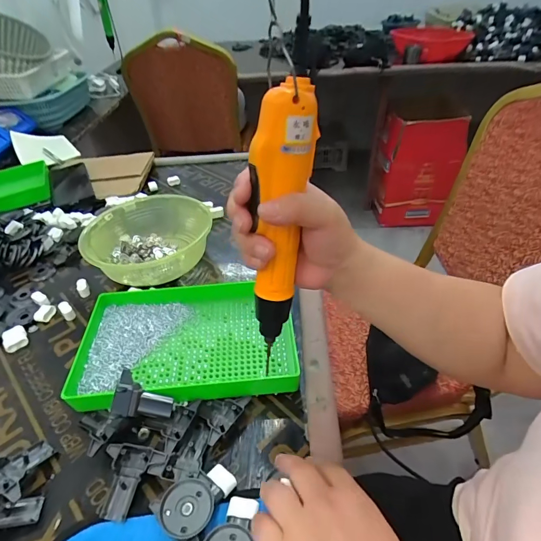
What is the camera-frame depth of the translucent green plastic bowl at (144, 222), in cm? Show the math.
Edges: (78, 247), (212, 225)
True span across the view: about 22.2 cm
Span in pixels = sqrt((212 - 78)^2 + (247 - 225)^2) = 136 px
Focal length: about 370 px
Distance from the camera = focal length * true span / span in pixels = 370 * 22.2 / 136 = 60.4 cm
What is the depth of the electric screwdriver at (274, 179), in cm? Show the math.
Edges: (314, 86), (267, 373)
True span across the view: about 22.3 cm
Span in pixels = sqrt((314 - 267)^2 + (373 - 86)^2) = 291 px
Distance from the camera = focal length * true span / span in pixels = 370 * 22.3 / 291 = 28.4 cm
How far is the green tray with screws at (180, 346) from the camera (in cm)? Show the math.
Edges: (63, 385), (299, 364)
True span across the view: about 28.3 cm
Span in pixels = sqrt((299 - 63)^2 + (385 - 364)^2) = 237 px
Distance from the camera = focal length * true span / span in pixels = 370 * 28.3 / 237 = 44.2 cm
